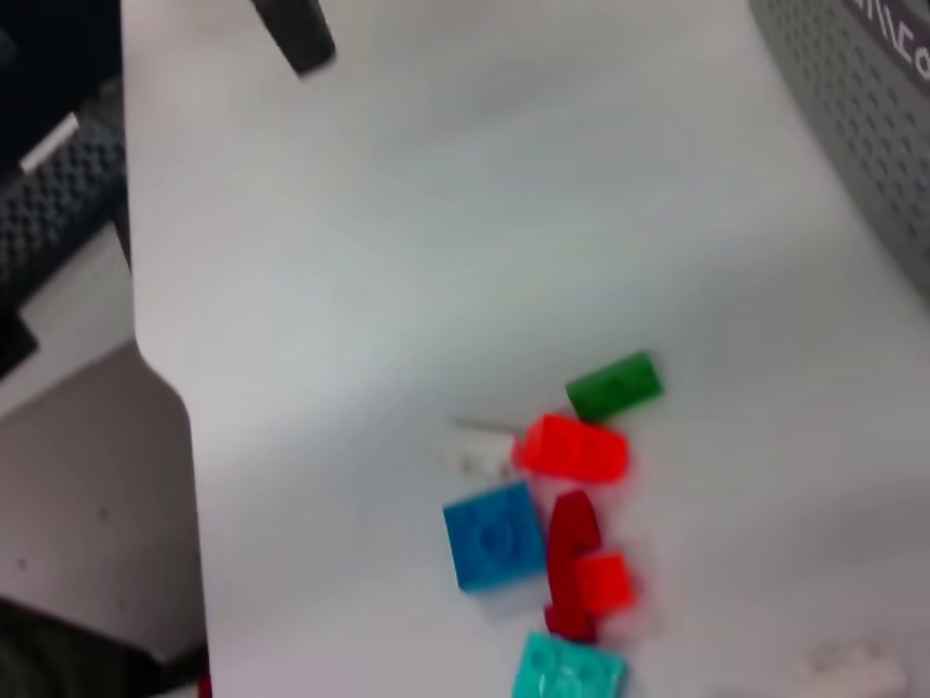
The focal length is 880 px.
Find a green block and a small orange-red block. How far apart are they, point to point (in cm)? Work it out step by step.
Green block: pixel (608, 391), depth ≈ 31.8 cm
Small orange-red block: pixel (563, 447), depth ≈ 30.6 cm
Gap across the image ≈ 2.6 cm
Depth gap = 31.8 - 30.6 = 1.2 cm
Total distance = √(gap across the image² + depth gap²) = √(2.6² + 1.2²) = 2.9 cm
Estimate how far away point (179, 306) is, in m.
0.424
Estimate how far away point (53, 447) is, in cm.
75.8
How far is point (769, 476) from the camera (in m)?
0.295
